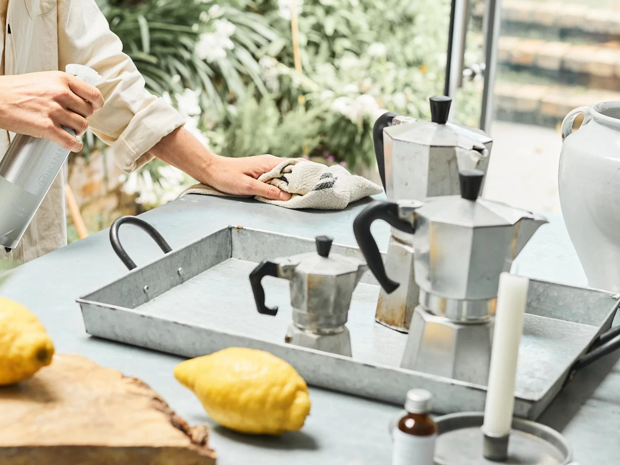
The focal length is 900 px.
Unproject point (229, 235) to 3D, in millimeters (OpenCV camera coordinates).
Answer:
(-129, 5, 1438)

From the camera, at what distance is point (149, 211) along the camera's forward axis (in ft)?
5.53

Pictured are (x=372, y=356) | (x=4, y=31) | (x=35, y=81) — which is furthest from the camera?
(x=4, y=31)

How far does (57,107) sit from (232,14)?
105 inches

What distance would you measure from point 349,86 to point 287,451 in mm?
3116

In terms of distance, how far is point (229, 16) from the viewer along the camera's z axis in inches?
154

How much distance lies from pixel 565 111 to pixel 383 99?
841 millimetres

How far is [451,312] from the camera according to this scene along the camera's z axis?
0.99 meters

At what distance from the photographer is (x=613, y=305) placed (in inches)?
46.6

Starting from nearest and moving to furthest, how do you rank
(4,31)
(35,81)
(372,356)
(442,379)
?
(442,379) → (372,356) → (35,81) → (4,31)

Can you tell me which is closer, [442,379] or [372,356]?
[442,379]

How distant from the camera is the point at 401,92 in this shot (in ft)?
14.1

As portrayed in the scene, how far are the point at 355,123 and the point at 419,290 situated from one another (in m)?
2.79

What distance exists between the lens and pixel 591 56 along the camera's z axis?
13.2 ft

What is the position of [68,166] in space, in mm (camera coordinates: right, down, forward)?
(-882, -241, 3309)

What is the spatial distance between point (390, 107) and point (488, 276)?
336 centimetres

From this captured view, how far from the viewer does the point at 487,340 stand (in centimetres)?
100

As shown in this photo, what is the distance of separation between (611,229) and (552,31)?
2.96 meters

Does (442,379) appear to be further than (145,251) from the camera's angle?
No

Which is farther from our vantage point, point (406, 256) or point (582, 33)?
point (582, 33)

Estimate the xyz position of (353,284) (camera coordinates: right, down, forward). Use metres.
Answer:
(0.05, 0.06, 1.03)

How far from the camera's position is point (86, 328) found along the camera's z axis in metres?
1.12

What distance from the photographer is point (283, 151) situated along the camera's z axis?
12.6 ft
